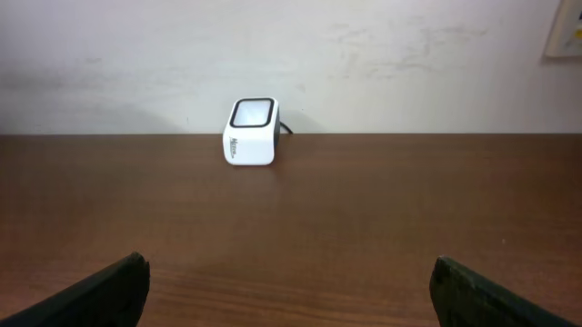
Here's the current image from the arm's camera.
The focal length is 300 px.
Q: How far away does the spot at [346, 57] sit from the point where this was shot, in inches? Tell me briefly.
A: The spot at [346, 57] appears at a camera distance of 21.9 in.
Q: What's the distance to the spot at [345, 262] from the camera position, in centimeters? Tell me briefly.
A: The spot at [345, 262] appears at a camera distance of 31.5 cm.
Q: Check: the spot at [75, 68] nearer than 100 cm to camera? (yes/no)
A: yes
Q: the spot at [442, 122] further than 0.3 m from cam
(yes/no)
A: yes
